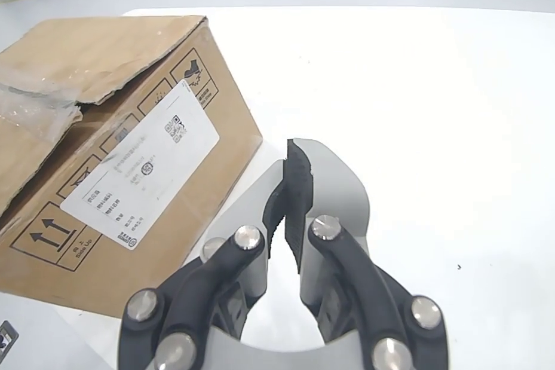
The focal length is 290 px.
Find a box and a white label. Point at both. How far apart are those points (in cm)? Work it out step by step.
Box: pixel (124, 123), depth ≈ 20.7 cm
White label: pixel (129, 189), depth ≈ 22.5 cm
Offset in the image plane ≈ 5.0 cm
Depth offset = 22.5 - 20.7 = 1.8 cm
Total distance = √(offset in the image plane² + depth offset²) = √(5.0² + 1.8²) = 5.3 cm
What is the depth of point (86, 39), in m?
0.282
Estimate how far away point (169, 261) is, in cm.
28.1
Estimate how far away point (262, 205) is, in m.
0.102
